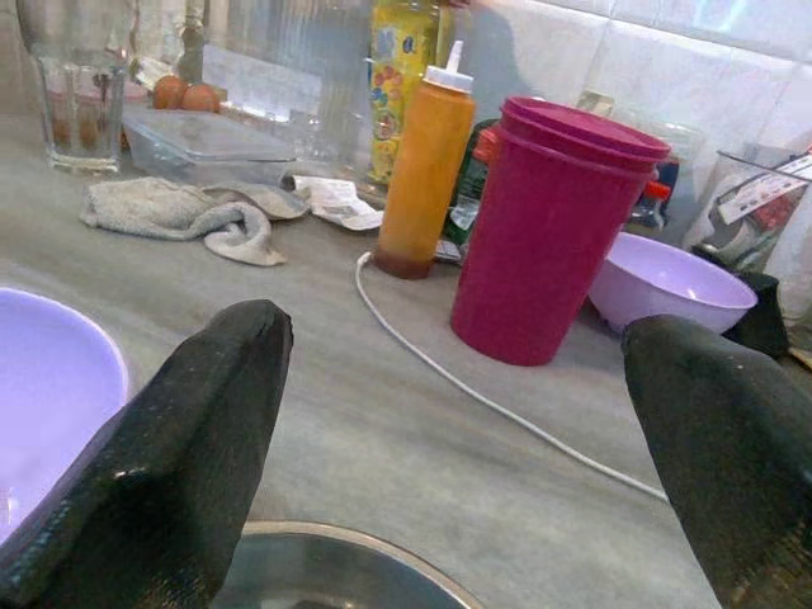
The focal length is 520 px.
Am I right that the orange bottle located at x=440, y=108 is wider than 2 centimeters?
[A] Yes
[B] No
A
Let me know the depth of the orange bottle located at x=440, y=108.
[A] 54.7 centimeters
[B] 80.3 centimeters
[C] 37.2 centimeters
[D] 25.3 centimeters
C
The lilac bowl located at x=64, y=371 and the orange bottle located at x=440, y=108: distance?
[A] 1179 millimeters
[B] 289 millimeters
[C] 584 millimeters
B
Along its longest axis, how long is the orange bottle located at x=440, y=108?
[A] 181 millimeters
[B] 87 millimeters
A
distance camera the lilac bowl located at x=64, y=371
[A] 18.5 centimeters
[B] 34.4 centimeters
A
